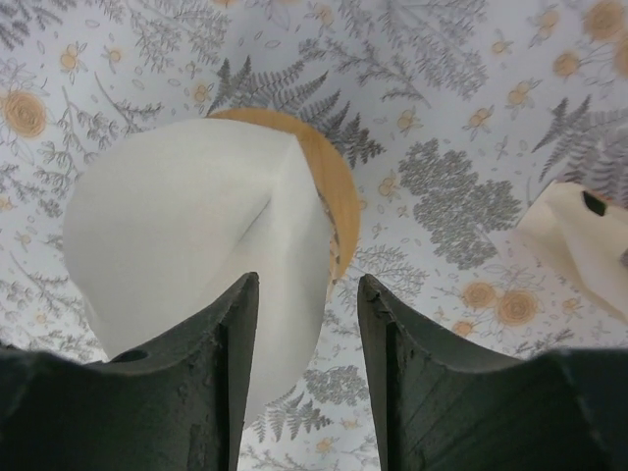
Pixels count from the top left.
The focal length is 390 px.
Input: How far into the scene is the spot at x=157, y=417, counting from the camera? (Unit: inches) No need to be exact.
Output: 2in
Input: How far into the scene is the spot at x=88, y=333, counting from the camera? (Unit: inches) No need to be exact.
Output: 16in
Input: The spot at x=139, y=96 and the spot at x=337, y=214: which one is nearer to the camera?
Output: The spot at x=337, y=214
Input: The spot at x=221, y=336 and the spot at x=500, y=283: which of them is farther from the lens?
Output: The spot at x=500, y=283
